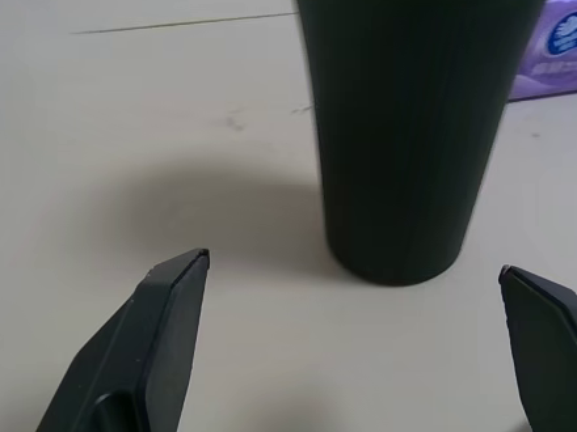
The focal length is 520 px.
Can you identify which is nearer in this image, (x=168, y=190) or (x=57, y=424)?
(x=57, y=424)

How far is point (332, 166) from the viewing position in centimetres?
18.7

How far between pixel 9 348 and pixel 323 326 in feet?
0.409

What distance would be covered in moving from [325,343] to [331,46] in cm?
10.7

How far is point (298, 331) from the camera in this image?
20.0 cm

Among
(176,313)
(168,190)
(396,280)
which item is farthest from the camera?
(168,190)

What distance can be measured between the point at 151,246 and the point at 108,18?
0.333 m

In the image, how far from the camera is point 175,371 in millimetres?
98

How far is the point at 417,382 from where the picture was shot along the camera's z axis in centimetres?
17.8

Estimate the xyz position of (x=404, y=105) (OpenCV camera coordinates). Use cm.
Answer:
(3.5, -3.3, 15.5)

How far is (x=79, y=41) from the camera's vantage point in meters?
0.456

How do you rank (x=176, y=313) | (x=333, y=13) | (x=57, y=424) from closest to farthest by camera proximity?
(x=57, y=424) → (x=176, y=313) → (x=333, y=13)

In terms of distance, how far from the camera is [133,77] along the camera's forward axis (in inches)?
15.40

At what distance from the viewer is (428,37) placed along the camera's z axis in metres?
0.139

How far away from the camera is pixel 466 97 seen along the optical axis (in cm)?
15.6

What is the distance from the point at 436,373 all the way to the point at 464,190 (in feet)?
0.223

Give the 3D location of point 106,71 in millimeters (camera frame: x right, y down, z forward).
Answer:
(-138, -110, 404)

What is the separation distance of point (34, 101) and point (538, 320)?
0.367 m

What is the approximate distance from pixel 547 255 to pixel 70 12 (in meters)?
0.490

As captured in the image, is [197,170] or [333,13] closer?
[333,13]

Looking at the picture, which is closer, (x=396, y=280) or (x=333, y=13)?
(x=333, y=13)

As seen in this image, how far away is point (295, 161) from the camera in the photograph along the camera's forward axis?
29.1 cm

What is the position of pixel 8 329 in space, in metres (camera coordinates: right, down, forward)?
(-0.115, 0.047, 0.212)
